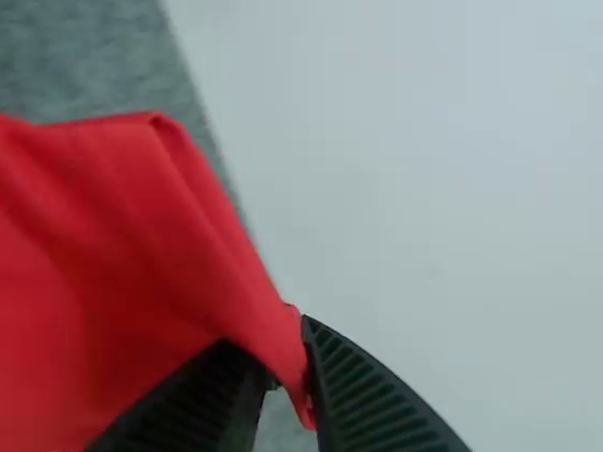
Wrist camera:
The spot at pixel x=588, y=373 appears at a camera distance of three hundred ten millimetres.
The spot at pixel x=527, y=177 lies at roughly two hundred seventy-five millimetres from the camera.
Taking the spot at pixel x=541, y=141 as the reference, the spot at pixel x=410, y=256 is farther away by sixty-one millimetres.
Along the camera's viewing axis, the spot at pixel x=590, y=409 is three hundred twenty millimetres out.
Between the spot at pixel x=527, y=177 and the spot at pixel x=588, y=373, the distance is one hundred forty millimetres.
